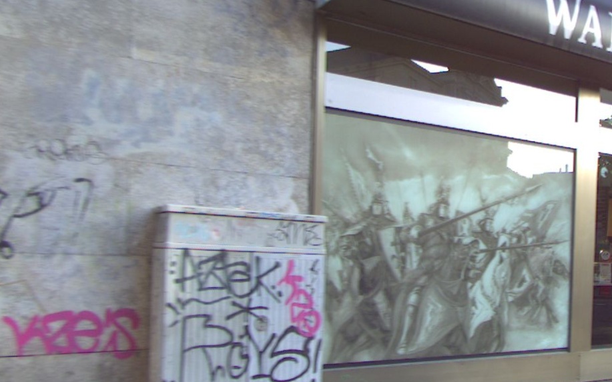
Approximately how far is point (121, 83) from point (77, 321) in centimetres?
149

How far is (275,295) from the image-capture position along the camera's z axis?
4573 millimetres

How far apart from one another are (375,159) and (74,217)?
89.4 inches

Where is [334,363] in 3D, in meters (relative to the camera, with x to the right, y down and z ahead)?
(0.22, 1.26, 4.94)

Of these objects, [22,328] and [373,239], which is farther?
[373,239]

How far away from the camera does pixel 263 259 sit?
4.55 meters

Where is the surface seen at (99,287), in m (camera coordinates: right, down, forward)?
(-1.31, 0.61, 4.42)

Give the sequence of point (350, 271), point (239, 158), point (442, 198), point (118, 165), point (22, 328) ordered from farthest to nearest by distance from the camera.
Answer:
1. point (442, 198)
2. point (350, 271)
3. point (239, 158)
4. point (118, 165)
5. point (22, 328)

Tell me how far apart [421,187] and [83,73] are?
8.82ft

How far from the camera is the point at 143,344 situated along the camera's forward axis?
4.50 metres

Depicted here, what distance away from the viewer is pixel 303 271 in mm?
4663

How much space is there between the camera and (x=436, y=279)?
18.4ft

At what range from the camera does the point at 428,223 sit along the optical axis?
221 inches

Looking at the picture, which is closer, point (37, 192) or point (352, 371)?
point (37, 192)

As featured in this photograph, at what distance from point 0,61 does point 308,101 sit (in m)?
2.01

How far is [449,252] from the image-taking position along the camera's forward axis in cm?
569

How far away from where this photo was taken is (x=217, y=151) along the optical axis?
15.7ft

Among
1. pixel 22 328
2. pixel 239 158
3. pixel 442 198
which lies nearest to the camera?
pixel 22 328

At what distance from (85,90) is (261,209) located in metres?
1.35

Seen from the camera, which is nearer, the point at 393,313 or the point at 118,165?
the point at 118,165

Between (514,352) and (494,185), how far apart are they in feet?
4.95

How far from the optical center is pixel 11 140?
4253 millimetres

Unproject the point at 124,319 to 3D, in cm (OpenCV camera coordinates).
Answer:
(-118, 81, 447)
